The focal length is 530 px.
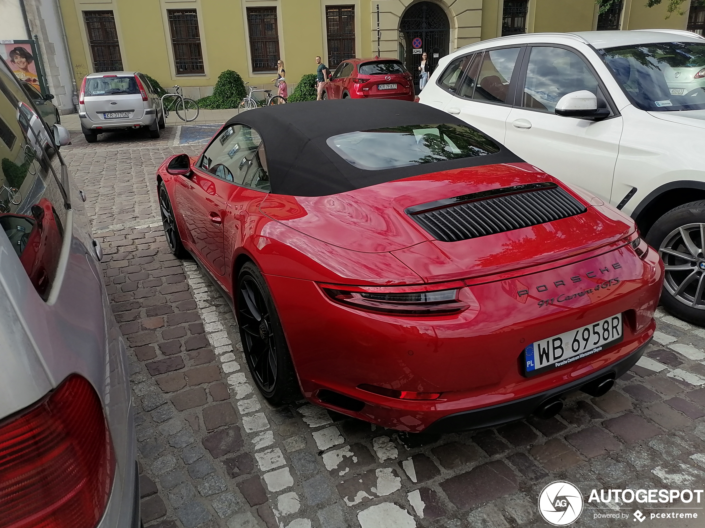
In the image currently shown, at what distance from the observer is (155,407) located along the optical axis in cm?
295

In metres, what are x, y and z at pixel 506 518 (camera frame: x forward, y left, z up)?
(2.12, -0.62, -1.03)

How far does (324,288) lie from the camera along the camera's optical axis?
215 cm

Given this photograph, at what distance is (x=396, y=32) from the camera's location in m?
22.4

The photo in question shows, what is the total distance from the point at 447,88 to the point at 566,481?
467 cm

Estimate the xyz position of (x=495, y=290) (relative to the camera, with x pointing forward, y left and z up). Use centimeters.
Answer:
(201, -54, -10)

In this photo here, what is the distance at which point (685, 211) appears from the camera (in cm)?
345

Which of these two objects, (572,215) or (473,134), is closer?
(572,215)

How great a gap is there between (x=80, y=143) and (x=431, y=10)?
53.7 feet

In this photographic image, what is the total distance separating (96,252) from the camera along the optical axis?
2559mm

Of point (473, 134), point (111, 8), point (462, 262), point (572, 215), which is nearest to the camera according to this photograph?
point (462, 262)

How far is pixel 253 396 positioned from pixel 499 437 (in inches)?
53.4

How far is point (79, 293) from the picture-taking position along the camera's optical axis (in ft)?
4.81

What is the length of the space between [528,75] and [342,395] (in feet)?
12.3

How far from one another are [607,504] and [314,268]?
1.55 metres

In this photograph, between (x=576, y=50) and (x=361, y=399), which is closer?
(x=361, y=399)

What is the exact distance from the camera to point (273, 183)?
2.88m

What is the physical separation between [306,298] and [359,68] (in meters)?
14.4

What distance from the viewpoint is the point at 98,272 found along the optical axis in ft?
6.74

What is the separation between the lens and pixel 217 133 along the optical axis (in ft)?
13.5

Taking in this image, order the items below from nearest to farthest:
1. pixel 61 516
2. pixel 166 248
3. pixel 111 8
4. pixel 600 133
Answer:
pixel 61 516 → pixel 600 133 → pixel 166 248 → pixel 111 8

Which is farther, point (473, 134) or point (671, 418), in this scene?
point (473, 134)

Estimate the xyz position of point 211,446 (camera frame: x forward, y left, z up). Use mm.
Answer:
(2602, 698, -905)
